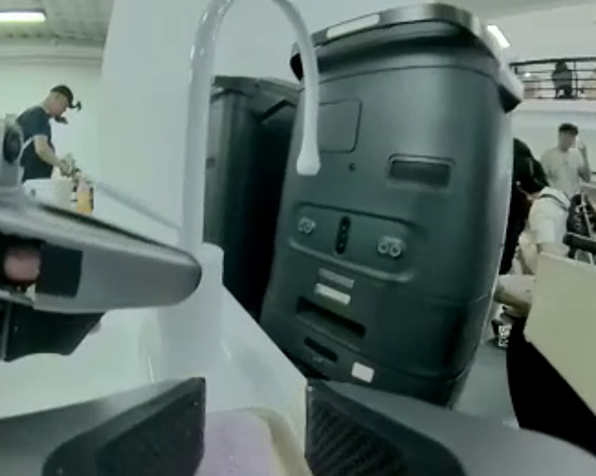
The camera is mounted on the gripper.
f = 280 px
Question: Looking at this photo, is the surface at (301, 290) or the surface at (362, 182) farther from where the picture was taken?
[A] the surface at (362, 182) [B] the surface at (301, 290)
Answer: [B] the surface at (301, 290)

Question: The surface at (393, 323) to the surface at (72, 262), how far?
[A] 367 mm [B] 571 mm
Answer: [B] 571 mm

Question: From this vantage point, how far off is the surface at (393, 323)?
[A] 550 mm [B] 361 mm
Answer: [A] 550 mm

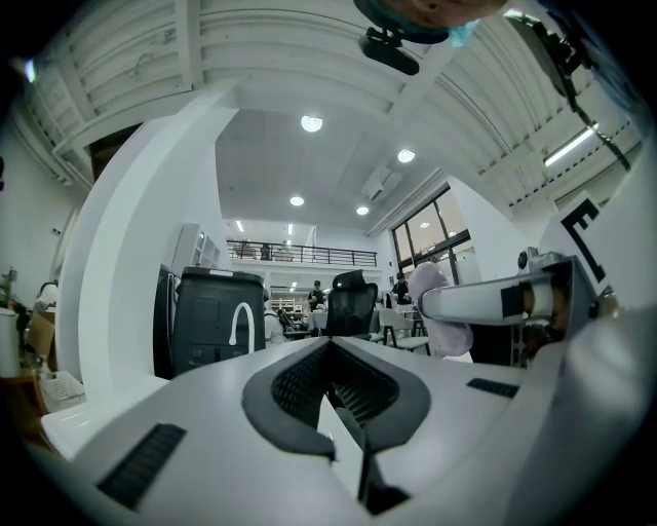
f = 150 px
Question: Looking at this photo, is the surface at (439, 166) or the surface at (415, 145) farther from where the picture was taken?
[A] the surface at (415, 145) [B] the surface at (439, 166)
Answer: [B] the surface at (439, 166)

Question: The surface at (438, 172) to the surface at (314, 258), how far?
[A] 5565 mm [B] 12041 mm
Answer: [A] 5565 mm

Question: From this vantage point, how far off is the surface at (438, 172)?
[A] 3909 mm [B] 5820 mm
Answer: [A] 3909 mm

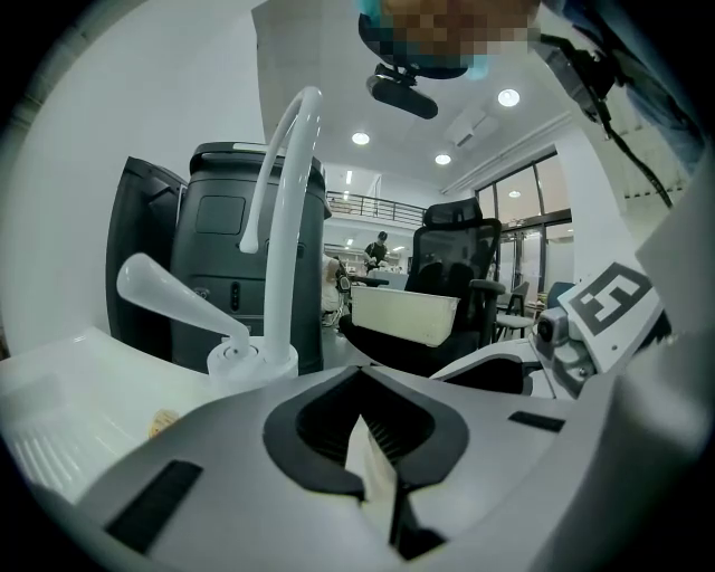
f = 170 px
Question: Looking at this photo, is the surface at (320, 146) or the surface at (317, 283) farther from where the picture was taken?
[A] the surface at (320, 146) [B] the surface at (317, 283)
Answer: [A] the surface at (320, 146)

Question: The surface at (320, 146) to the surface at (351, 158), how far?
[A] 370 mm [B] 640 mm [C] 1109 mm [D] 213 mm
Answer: [C] 1109 mm

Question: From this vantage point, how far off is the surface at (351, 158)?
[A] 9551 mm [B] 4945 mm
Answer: [B] 4945 mm

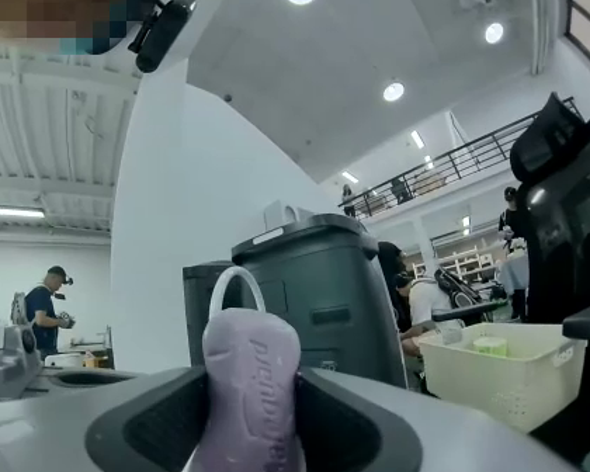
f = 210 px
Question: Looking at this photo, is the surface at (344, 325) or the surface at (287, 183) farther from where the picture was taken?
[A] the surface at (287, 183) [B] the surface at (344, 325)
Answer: [A] the surface at (287, 183)

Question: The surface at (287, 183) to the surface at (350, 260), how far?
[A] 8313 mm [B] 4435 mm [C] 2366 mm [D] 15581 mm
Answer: [C] 2366 mm

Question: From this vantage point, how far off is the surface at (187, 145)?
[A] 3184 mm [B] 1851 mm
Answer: [B] 1851 mm

